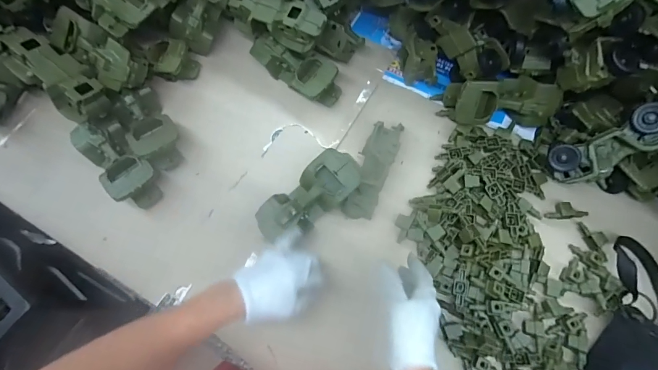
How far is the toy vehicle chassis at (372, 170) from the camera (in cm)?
60.2
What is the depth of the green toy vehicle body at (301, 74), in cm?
65.3
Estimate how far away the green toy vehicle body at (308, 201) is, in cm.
57.0
